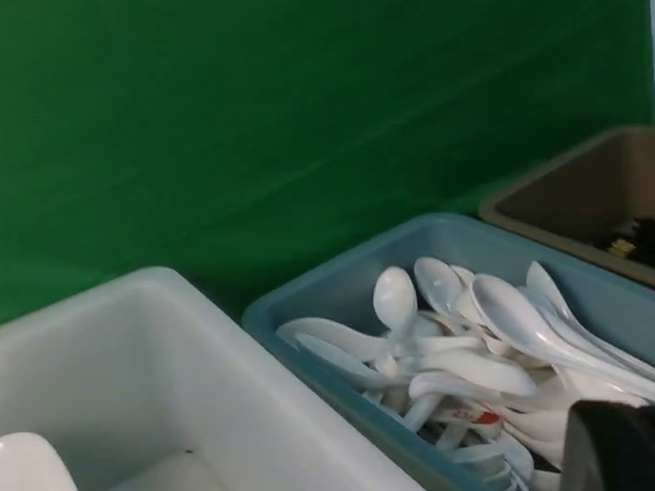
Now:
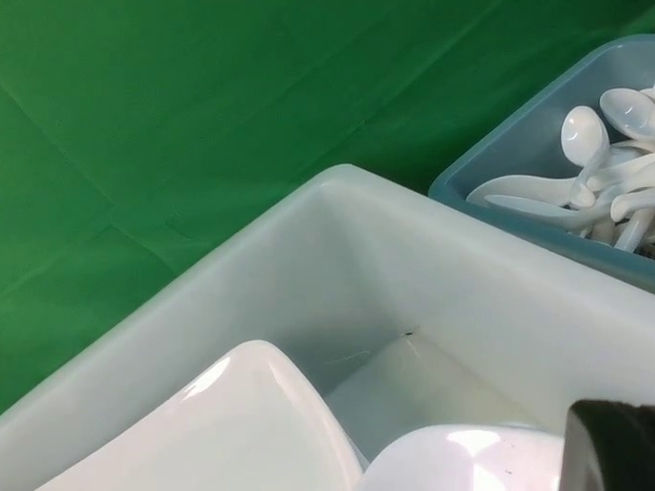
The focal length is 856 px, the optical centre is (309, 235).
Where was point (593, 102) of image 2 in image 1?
[409, 265]
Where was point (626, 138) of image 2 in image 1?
[430, 309]
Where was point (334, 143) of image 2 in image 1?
[162, 244]
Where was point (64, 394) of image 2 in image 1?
out of view
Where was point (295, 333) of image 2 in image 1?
[73, 431]
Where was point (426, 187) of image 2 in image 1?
[241, 310]
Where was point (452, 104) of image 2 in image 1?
[285, 234]
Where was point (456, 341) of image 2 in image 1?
[235, 476]
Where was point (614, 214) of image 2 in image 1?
[411, 392]
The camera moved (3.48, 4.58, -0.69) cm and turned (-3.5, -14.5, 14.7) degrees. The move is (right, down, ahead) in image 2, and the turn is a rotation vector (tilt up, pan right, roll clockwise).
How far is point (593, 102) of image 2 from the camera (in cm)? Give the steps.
Match in image 1: (409, 265)
Lens distortion: small
With the camera's turn undone = (409, 265) rotated by (3.5, 14.5, -14.7) degrees = (636, 156)
Disparity in y = 156 - 102 = 54 px
Pixels from centre = 156 - 235 = -79 px
Depth = (focal length × move down - pixels from centre × move ahead) / disparity = (856 × 4.58 - (-79) × (-0.69)) / 54 = (3920.48 - 54.51) / 54 = 3865.97 / 54 = 71.6 cm
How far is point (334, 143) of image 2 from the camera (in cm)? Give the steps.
Match in image 1: (162, 244)
Lens distortion: small
With the camera's turn undone = (162, 244) rotated by (3.5, 14.5, -14.7) degrees = (378, 201)
Disparity in y = 201 - 143 = 58 px
Pixels from centre = 201 - 235 = -34 px
Depth = (focal length × move down - pixels from centre × move ahead) / disparity = (856 × 4.58 - (-34) × (-0.69)) / 58 = (3920.48 - 23.46) / 58 = 3897.02 / 58 = 67.2 cm
